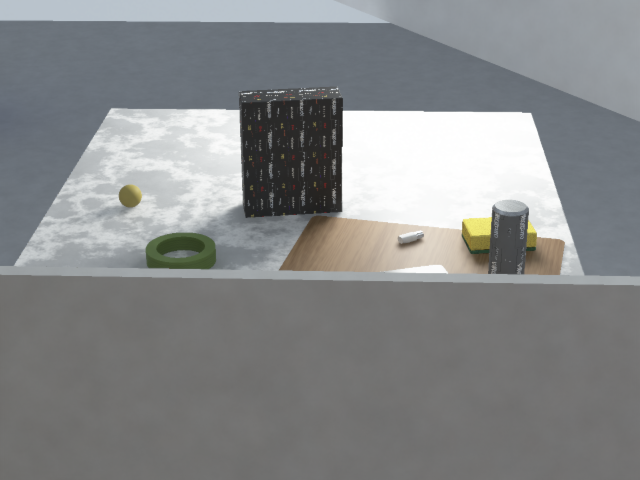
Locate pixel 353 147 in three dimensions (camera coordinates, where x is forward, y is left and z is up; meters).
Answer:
(2.324, -0.065, 0.179)

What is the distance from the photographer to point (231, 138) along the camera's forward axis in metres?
2.373

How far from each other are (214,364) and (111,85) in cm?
427.7

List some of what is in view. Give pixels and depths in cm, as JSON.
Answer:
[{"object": "box", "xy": [291, 151], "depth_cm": 198.8}]

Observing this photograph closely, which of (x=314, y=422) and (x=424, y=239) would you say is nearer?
(x=314, y=422)

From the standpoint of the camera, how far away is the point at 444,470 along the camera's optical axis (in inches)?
52.19

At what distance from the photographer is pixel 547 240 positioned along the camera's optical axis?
193.8 centimetres

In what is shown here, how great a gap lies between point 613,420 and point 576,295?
0.524 ft

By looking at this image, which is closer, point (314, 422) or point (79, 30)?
point (314, 422)

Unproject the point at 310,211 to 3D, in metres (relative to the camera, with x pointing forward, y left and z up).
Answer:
(2.039, 0.016, 0.048)

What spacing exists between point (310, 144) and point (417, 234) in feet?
0.766

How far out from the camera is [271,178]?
2.004 metres

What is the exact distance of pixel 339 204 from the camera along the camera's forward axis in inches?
80.36

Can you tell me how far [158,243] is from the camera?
6.184 feet

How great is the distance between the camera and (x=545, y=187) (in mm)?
2140

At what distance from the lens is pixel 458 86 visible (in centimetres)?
535.2

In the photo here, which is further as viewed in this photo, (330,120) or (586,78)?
(586,78)

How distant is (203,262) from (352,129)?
26.53 inches
